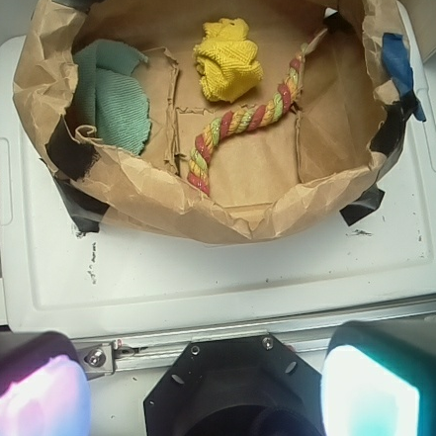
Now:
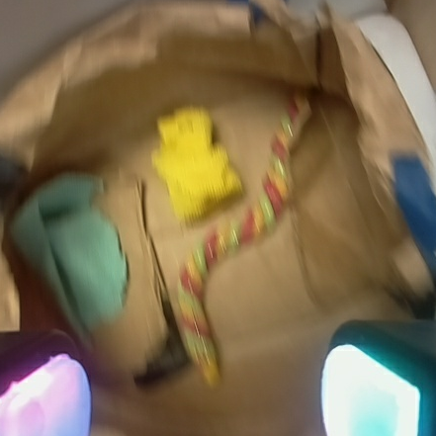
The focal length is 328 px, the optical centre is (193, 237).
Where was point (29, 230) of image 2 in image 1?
[85, 63]
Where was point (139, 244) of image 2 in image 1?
[165, 113]
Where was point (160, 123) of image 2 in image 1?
[206, 23]
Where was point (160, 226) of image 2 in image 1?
[186, 103]
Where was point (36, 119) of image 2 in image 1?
out of view
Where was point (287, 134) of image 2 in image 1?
[303, 54]
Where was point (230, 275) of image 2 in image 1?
[236, 151]
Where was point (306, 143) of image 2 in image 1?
[317, 66]
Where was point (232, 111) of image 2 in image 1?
[264, 32]
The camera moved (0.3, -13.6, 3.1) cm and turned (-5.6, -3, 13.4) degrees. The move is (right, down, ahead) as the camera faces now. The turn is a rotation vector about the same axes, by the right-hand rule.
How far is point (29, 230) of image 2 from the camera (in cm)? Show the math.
Same point in image 1: (85, 63)
Lens distortion: too large to triangulate
Depth by eye ≈ 21.2 cm
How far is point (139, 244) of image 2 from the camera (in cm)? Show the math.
Same point in image 1: (165, 113)
Lens distortion: small
With the camera's turn undone = (165, 113) rotated by (5.6, 3, -13.4) degrees = (149, 84)
Shift in y = 84 - 244 = -160 px
Pixels from centre = 84 - 237 = -153 px
Depth = (focal length * move down - pixels from centre * move ahead) / shift = (328 * (-13.6) - (-153) * 3.1) / (-160) = (-4460.8 - (-474.3)) / (-160) = -3986.5 / (-160) = 24.9 cm
